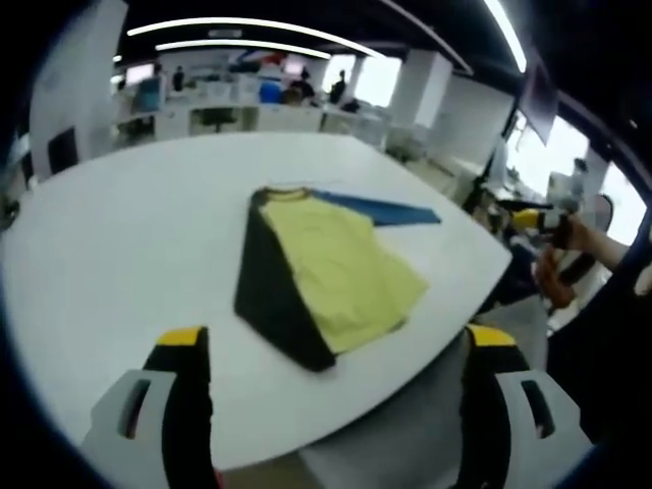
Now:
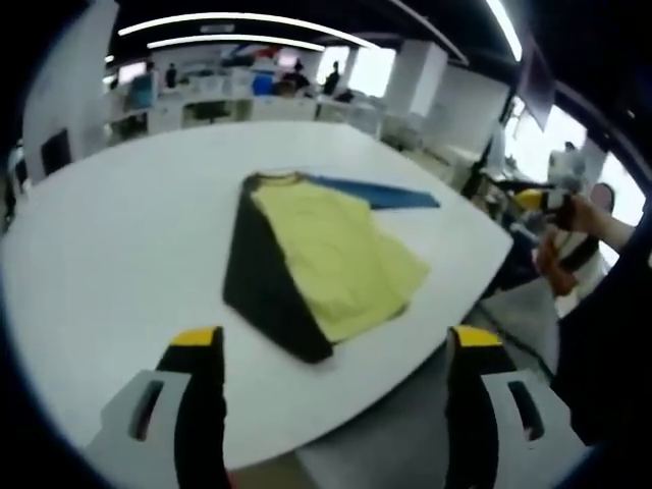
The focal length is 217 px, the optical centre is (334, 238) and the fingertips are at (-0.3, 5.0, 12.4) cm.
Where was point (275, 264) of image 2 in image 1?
[283, 279]
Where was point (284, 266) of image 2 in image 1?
[292, 281]
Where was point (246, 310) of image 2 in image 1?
[256, 321]
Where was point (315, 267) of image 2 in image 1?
[321, 283]
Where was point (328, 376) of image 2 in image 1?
[330, 384]
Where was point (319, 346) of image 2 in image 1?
[323, 356]
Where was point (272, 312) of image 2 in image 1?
[281, 324]
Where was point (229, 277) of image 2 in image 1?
[240, 290]
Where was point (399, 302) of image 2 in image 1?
[399, 316]
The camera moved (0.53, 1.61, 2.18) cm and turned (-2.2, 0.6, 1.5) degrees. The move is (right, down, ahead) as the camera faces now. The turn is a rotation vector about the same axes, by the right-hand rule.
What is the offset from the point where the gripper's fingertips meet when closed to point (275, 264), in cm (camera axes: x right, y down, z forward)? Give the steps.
Match in image 1: (283, 279)
Lens distortion: small
With the camera's turn undone = (283, 279) rotated by (2.2, -0.6, -1.5) degrees = (282, 272)
Disparity in y = 272 - 264 = 8 px, too small to triangulate
Estimated depth ≈ 29.2 cm
Right of the camera ≈ -8.1 cm
Down from the camera ≈ 3.5 cm
Offset = (right, down, depth) - fingertips = (-8.1, 3.5, 29.2) - (-0.3, 5.0, 12.4) = (-7.8, -1.5, 16.8) cm
Between the fingers? no
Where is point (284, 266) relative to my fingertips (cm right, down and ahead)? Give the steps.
Match in image 1: (292, 281)
Lens distortion: small
With the camera's turn undone = (292, 281) rotated by (2.2, -0.6, -1.5) degrees = (291, 274)
Disparity in y = 274 - 266 = 8 px, too small to triangulate
Estimated depth ≈ 28.7 cm
Right of the camera = (x - centre x) × depth / focal length = (284 - 334) × 28.7 / 217 = -6.6 cm
Down from the camera = (y - centre y) × depth / focal length = (266 - 238) × 28.7 / 217 = 3.7 cm
Offset = (right, down, depth) - fingertips = (-6.6, 3.7, 28.7) - (-0.3, 5.0, 12.4) = (-6.3, -1.3, 16.3) cm
Between the fingers? no
